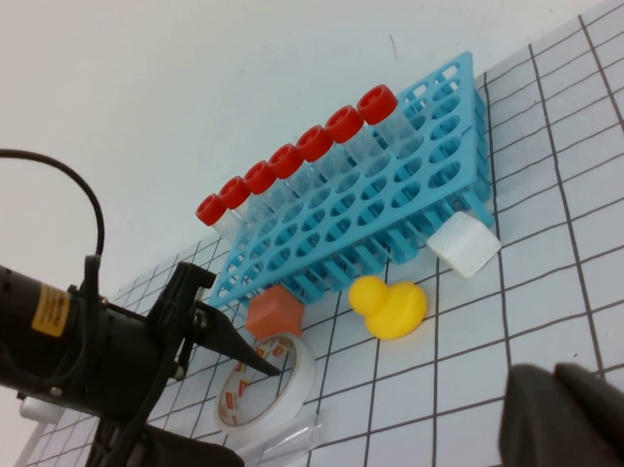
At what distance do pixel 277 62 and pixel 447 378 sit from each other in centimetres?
38.3

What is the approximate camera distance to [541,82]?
501 mm

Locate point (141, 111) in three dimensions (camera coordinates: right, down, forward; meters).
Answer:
(-0.191, -0.137, 0.679)

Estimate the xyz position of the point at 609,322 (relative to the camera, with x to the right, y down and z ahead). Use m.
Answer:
(0.152, 0.046, 0.313)

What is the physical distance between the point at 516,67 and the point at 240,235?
0.289 metres

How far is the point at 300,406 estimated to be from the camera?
0.417 m

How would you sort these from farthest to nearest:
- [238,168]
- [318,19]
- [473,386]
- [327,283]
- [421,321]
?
[238,168]
[318,19]
[327,283]
[421,321]
[473,386]

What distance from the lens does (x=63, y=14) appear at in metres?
0.619

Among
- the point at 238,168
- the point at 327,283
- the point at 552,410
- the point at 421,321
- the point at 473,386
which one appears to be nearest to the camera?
the point at 552,410

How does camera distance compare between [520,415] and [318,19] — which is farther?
[318,19]

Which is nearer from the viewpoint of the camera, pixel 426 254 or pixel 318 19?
pixel 426 254

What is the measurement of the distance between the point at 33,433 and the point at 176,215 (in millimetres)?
314

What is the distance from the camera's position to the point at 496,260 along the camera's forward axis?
396 millimetres

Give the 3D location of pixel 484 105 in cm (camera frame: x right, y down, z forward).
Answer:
(14.8, -11.0, 52.5)

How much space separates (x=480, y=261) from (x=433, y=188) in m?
0.062

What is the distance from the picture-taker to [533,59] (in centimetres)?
53.5

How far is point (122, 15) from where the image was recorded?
0.609 m

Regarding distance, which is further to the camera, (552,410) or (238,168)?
(238,168)

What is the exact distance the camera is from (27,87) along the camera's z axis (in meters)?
0.685

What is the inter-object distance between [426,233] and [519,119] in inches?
5.13

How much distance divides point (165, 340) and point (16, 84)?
478mm

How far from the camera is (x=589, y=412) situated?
9.3cm

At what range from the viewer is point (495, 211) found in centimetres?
43.2
